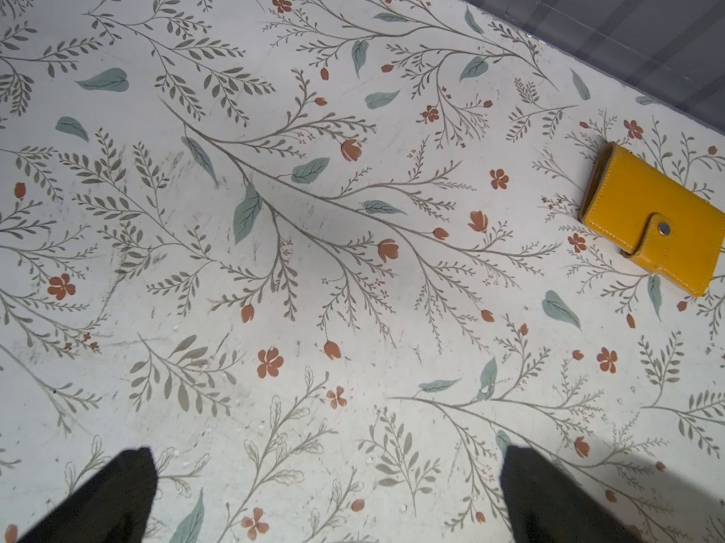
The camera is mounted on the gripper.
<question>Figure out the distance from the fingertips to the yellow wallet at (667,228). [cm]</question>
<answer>32.1 cm.</answer>
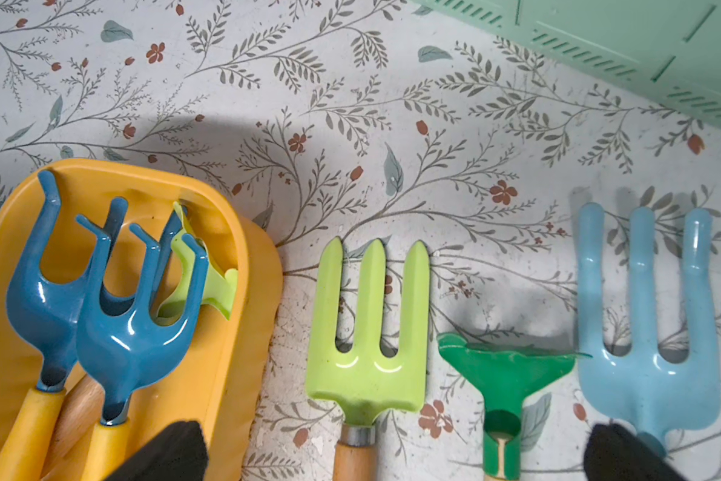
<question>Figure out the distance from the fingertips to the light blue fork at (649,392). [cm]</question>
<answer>17.4 cm.</answer>
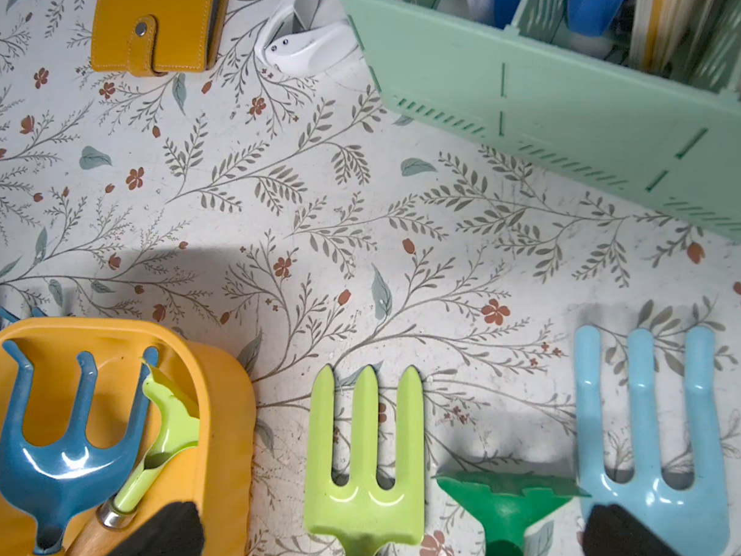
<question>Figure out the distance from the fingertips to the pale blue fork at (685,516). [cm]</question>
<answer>18.1 cm.</answer>
